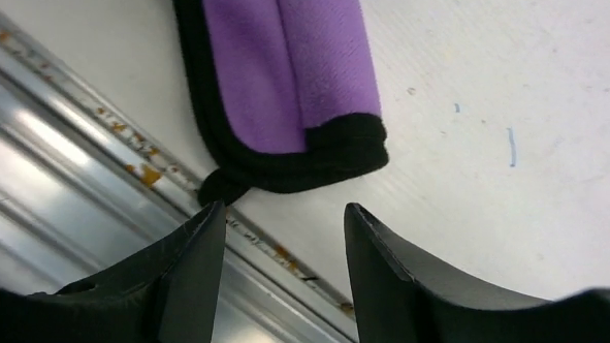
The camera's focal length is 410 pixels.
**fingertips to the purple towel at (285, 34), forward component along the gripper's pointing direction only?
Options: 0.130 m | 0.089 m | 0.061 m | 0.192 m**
0.089 m

